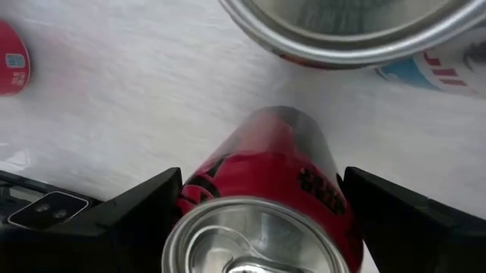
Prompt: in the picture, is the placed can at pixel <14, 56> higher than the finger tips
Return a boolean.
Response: True

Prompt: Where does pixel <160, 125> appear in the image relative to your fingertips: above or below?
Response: Above

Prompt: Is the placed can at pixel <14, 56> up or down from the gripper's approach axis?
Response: Up

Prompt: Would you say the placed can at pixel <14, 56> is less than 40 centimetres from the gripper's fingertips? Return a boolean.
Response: True

